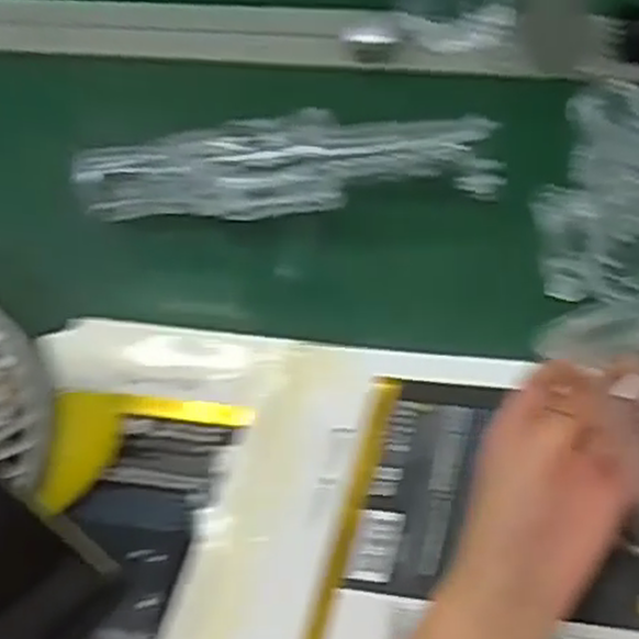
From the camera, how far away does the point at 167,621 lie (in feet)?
1.587

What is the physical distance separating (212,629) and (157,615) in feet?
0.116

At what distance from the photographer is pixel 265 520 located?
50.4cm

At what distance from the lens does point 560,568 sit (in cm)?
39.0

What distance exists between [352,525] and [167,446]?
13.2 centimetres

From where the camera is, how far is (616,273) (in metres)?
0.555

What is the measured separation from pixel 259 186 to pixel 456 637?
375 millimetres

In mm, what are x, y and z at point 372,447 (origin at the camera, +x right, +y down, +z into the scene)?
(33, 79, 520)

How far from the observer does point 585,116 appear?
633 mm

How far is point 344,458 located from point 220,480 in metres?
0.076

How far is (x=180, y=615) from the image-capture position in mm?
484

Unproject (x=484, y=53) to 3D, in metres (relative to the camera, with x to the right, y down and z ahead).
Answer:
(0.150, -0.233, 0.779)

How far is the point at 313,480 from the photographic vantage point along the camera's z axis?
1.677 feet

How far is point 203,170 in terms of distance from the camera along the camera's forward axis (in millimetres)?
654

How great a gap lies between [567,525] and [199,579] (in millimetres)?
217

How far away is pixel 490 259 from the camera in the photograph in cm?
95.7

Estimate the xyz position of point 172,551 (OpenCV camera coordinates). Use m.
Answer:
(-0.083, 0.136, 0.508)

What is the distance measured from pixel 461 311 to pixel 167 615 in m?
0.584
